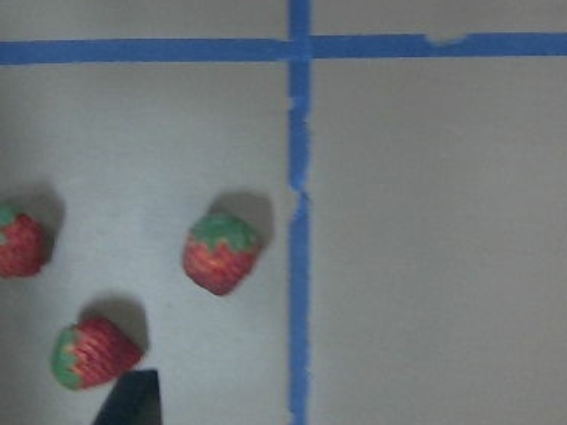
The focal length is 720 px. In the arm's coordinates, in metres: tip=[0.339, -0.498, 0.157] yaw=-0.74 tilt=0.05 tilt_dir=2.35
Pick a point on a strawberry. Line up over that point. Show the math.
Strawberry: at (223, 246)
Going straight down, the gripper lands at: (368, 218)
Error right in the image ≈ -0.060 m
Error up in the image ≈ -0.004 m
Image right, in the arm's axes = (cos(yaw), sin(yaw)) = (cos(-0.74), sin(-0.74)) = (0.738, -0.674)
Image up, in the arm's axes = (-sin(yaw), cos(yaw)) = (0.674, 0.738)
Move = error right × image right + error up × image up = -0.060 × (0.738, -0.674) + (-0.004) × (0.674, 0.738) = (-0.047, 0.037) m
Target = tip + move = (0.339, -0.498) + (-0.047, 0.037) = (0.292, -0.461) m
Length of the move = √((-0.047)² + 0.037²) = 0.060 m
Lined up before the move (within 0.02 m)? 0.060 ≥ 0.02, so no
